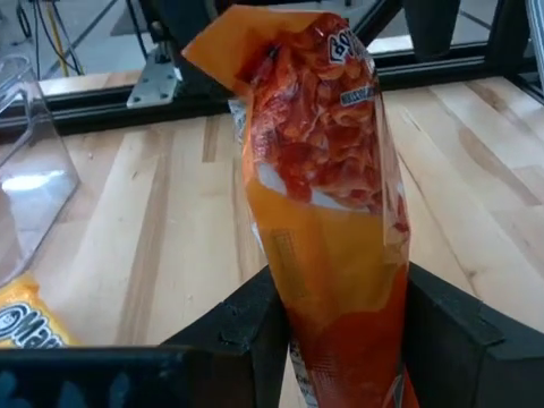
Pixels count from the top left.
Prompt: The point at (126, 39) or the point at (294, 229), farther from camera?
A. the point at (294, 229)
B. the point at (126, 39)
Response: B

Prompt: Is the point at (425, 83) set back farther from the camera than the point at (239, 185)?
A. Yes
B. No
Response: A

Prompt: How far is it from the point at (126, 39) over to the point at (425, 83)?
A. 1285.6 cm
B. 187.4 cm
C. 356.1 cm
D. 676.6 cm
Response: C

